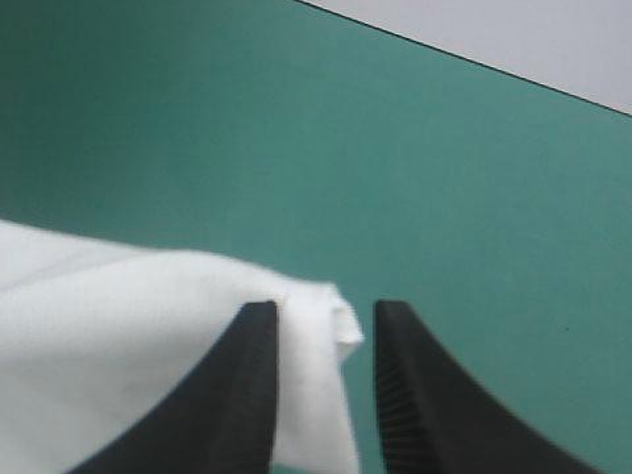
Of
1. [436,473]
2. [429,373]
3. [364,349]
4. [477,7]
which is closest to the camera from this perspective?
[436,473]

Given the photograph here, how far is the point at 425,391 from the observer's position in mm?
89

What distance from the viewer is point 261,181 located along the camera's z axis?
0.38 meters

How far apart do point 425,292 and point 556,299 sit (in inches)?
3.14

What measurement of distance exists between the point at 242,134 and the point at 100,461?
1.073ft

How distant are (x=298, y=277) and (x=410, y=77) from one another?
0.17 meters

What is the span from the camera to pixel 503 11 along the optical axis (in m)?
0.48

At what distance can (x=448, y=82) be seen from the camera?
436 millimetres

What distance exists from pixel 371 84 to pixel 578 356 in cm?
20.6

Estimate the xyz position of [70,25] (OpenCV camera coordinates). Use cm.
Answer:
(-15.2, -13.1, 39.5)

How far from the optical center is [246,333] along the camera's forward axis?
10.5 cm

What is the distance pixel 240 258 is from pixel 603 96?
0.951ft

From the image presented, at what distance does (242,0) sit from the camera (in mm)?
430

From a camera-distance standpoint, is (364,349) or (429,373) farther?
(364,349)

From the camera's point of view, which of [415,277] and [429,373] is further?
[415,277]

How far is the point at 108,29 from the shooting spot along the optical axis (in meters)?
0.40

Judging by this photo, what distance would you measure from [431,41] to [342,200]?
0.487 ft

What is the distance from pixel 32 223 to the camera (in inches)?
13.55

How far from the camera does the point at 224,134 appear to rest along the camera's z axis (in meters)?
0.39

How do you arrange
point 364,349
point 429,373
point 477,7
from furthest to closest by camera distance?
point 477,7, point 364,349, point 429,373

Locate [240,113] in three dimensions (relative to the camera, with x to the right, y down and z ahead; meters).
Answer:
(-0.047, -0.076, 0.394)

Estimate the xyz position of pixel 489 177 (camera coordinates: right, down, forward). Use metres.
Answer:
(0.110, -0.038, 0.412)

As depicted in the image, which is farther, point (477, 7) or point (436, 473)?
point (477, 7)
